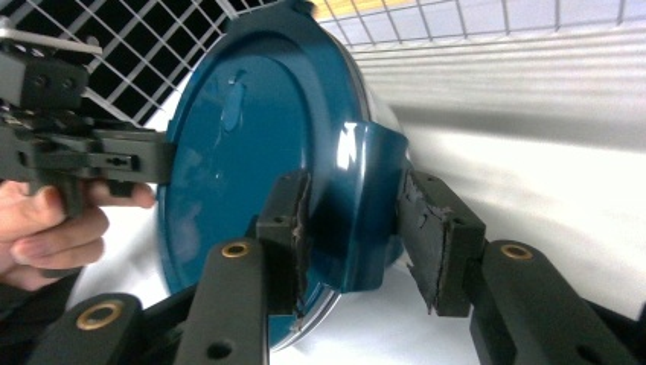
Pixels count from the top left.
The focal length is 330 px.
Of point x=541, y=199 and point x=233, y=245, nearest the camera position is point x=233, y=245.
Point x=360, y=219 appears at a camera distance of 87 mm.
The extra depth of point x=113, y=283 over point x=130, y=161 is 126 mm.
